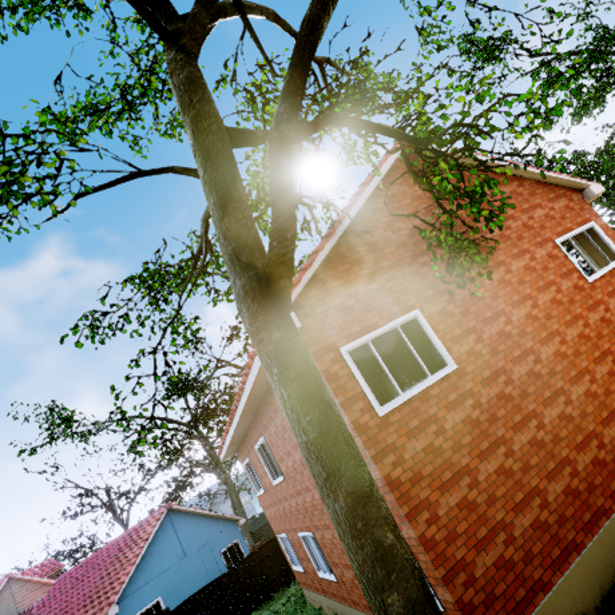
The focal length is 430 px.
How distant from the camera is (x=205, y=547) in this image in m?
28.5

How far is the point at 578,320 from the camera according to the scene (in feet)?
31.3

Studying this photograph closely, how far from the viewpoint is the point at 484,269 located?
8958mm

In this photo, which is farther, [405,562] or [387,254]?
[387,254]

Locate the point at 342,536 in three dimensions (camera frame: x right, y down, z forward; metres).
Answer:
(0.38, 2.29, 4.39)

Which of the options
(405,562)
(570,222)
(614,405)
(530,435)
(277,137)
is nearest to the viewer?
(405,562)

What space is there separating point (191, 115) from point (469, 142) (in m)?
4.47

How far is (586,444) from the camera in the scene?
8.08m

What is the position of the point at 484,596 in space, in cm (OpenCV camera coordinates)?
(274, 442, 651)

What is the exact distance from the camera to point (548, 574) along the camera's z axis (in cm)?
685

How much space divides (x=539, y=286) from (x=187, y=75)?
8.58 metres

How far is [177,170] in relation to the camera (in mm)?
7944

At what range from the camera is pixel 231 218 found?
5.12 meters

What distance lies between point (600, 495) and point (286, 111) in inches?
340

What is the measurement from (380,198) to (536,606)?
817 centimetres

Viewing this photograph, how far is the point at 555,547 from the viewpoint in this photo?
7064mm

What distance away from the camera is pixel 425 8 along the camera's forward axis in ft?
31.8

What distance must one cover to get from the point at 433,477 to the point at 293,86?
6.31 meters

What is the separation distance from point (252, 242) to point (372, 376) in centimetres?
392

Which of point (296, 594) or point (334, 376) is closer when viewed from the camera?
point (334, 376)

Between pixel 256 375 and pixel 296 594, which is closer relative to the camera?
pixel 256 375

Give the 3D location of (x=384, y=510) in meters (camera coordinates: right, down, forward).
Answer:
(0.82, 2.09, 4.48)

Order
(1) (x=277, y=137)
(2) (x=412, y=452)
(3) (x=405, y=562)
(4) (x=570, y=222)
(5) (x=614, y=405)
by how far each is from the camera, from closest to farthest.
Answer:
(3) (x=405, y=562)
(1) (x=277, y=137)
(2) (x=412, y=452)
(5) (x=614, y=405)
(4) (x=570, y=222)
